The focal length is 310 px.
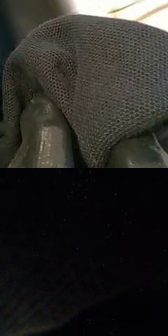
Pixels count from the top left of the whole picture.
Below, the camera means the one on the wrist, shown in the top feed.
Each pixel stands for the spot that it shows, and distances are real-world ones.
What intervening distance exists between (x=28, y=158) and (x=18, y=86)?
0.144 ft

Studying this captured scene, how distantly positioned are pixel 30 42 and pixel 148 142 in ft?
0.173

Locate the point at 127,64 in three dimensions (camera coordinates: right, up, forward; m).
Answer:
(0.010, 0.005, 0.074)

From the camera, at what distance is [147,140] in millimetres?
70

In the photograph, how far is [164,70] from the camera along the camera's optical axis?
0.074 m

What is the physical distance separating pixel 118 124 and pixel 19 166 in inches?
0.92

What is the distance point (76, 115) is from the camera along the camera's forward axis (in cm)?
7.7

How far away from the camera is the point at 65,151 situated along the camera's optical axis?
6.7cm

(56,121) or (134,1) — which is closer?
(56,121)

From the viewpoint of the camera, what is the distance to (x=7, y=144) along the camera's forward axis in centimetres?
10.9

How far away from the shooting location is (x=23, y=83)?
102mm

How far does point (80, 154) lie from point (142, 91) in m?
0.021

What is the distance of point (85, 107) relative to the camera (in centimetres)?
7.5

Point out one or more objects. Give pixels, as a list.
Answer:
- black mesh cloth (126, 72)

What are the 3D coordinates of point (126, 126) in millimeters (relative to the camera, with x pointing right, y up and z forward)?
(9, -9, 67)

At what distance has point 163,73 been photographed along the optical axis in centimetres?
7.3

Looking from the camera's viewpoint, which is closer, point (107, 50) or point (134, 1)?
point (107, 50)
